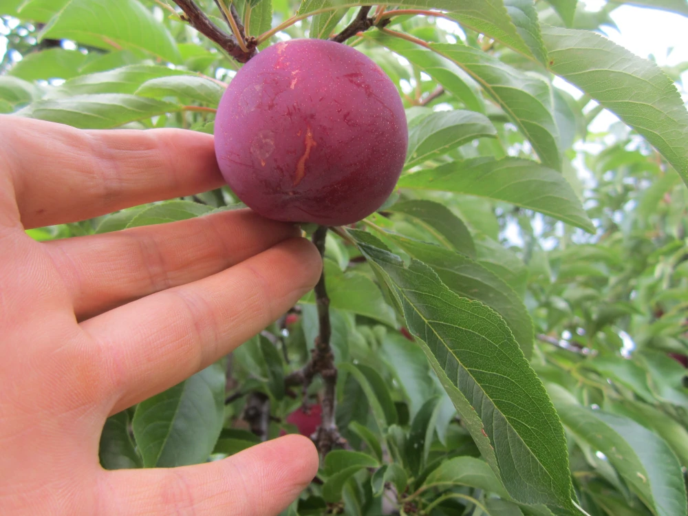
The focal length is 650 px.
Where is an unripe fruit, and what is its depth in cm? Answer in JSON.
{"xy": [311, 133], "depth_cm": 17.4}
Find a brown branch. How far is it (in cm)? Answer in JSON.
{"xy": [321, 364], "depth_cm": 26.6}
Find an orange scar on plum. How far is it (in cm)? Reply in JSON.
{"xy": [305, 157], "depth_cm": 17.6}
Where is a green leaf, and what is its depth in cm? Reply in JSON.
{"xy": [506, 186], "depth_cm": 23.8}
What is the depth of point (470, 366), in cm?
18.5
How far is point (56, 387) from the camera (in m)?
0.172
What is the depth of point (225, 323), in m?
0.202
